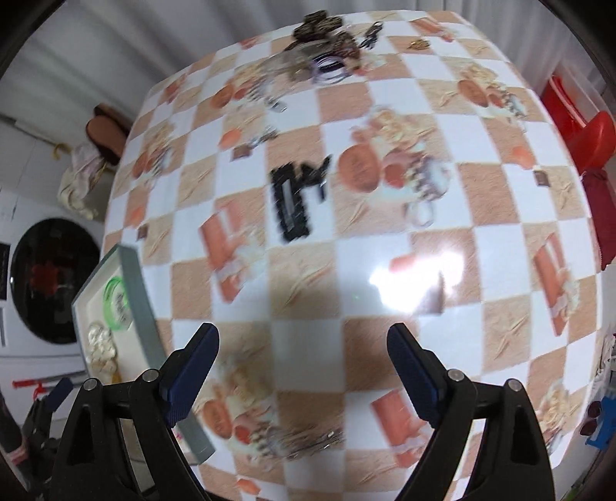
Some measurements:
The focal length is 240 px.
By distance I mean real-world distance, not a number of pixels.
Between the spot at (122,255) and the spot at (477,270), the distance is 39.4 centimeters.
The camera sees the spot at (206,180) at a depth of 25.8 centimeters.
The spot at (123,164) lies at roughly 32.8 centimeters from the camera.
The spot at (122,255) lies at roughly 24.3 centimeters from the camera.
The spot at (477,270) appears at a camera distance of 16.5 centimeters.
